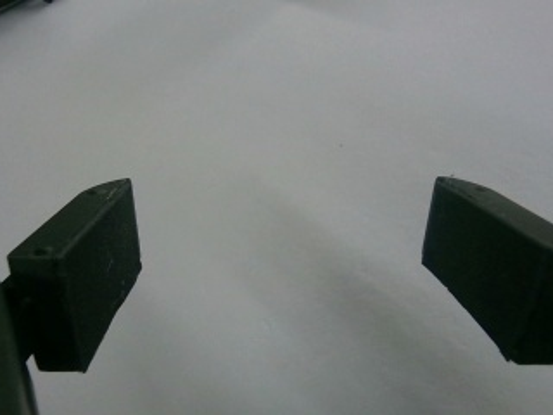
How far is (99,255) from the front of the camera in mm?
78

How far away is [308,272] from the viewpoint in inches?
5.89

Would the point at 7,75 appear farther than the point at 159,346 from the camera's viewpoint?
Yes

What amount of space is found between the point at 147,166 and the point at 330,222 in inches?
3.95

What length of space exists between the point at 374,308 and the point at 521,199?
7.1 cm

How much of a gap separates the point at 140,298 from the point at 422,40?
18.9 cm

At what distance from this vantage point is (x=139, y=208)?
0.182 meters

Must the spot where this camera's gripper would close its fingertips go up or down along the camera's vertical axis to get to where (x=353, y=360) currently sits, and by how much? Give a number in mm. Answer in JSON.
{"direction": "down", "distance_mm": 44}

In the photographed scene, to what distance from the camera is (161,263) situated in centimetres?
16.4

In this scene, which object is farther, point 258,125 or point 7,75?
point 7,75

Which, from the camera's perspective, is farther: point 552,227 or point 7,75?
point 7,75

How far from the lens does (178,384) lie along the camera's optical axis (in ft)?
0.447

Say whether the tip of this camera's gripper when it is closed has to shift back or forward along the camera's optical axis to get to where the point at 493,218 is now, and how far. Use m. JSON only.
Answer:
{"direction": "back", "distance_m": 0.032}

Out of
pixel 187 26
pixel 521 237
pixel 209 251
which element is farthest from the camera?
pixel 187 26

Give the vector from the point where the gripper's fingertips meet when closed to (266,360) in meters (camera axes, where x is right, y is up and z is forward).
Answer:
(-0.006, -0.047, 0.023)

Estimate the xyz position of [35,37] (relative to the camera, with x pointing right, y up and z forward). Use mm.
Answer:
(-192, 136, 285)

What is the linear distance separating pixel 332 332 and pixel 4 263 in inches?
6.42

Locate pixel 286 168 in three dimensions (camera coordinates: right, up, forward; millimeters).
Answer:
(4, 18, 177)

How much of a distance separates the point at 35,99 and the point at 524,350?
289 mm

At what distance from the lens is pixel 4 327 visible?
0.056 m

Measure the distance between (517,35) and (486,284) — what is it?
0.163 meters

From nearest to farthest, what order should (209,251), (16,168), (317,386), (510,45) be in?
1. (317,386)
2. (209,251)
3. (510,45)
4. (16,168)

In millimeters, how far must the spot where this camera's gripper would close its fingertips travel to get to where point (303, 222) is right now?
49

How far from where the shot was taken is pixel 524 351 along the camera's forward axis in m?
0.076

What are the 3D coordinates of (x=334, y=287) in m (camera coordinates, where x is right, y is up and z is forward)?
(0.022, -0.031, 0.145)

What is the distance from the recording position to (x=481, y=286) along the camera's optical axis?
85mm

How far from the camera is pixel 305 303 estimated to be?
0.144m
